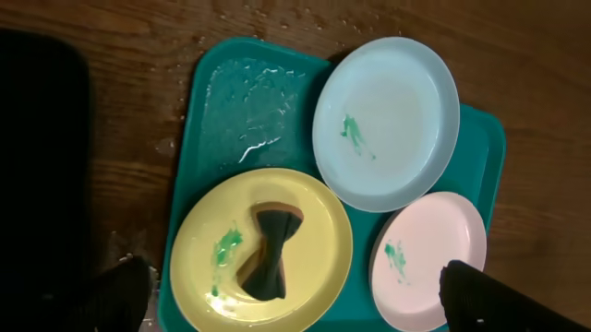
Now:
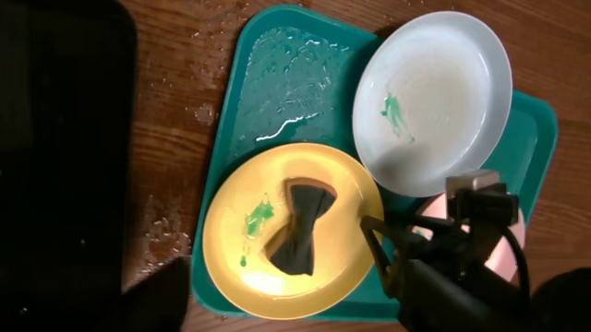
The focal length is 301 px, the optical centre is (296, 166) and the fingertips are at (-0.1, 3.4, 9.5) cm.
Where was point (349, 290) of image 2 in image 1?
[324, 310]
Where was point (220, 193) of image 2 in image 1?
[185, 224]
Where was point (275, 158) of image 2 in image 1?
[240, 185]
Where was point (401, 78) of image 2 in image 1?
[356, 101]
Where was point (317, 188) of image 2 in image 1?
[282, 212]
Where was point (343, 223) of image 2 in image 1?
[311, 244]
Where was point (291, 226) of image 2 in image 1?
[262, 252]
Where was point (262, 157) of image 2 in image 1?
[227, 185]
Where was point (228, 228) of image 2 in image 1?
[196, 258]
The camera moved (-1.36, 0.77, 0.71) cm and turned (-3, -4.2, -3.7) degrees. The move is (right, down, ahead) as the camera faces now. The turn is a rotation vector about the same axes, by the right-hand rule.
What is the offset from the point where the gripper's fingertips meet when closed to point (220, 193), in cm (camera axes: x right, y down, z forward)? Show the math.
Same point in image 1: (185, 224)
Lens distortion: small
Corrected for the turn = (185, 224) rotated by (3, 4.2, 3.7) degrees = (207, 200)
Shift in x = 207 - 220 = -13 px
Pixels from centre = 207 - 296 = -89 px
Depth = (focal length × move right - pixels from centre × move ahead) / shift = (301 × (-1.36) - (-89) × 0.71) / (-13) = (-409.36 - (-63.19)) / (-13) = -346.17 / (-13) = 26.6 cm
Right of the camera = (x - centre x) × depth / focal length = (220 - 296) × 26.6 / 301 = -6.7 cm
Down from the camera = (y - centre y) × depth / focal length = (193 - 166) × 26.6 / 301 = 2.4 cm
Offset = (right, down, depth) - fingertips = (-6.7, 2.4, 26.6) - (-0.1, 3.4, 9.5) = (-6.6, -1.0, 17.1) cm
Would the fingertips close on that exact spot? no
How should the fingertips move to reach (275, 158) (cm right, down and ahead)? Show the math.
Same point in image 1: (240, 185)
Lens distortion: small
Corrected for the turn = (240, 185) rotated by (3, 4.2, 3.7) degrees = (262, 166)
Shift in x = 262 - 275 = -13 px
Pixels from centre = 262 - 296 = -34 px
Depth = (focal length × move right - pixels from centre × move ahead) / shift = (301 × (-1.36) - (-34) × 0.71) / (-13) = (-409.36 - (-24.14)) / (-13) = -385.22 / (-13) = 29.6 cm
Right of the camera = (x - centre x) × depth / focal length = (275 - 296) × 29.6 / 301 = -2.1 cm
Down from the camera = (y - centre y) × depth / focal length = (158 - 166) × 29.6 / 301 = -0.8 cm
Offset = (right, down, depth) - fingertips = (-2.1, -0.8, 29.6) - (-0.1, 3.4, 9.5) = (-2.0, -4.2, 20.1) cm
Would the fingertips close on that exact spot? no
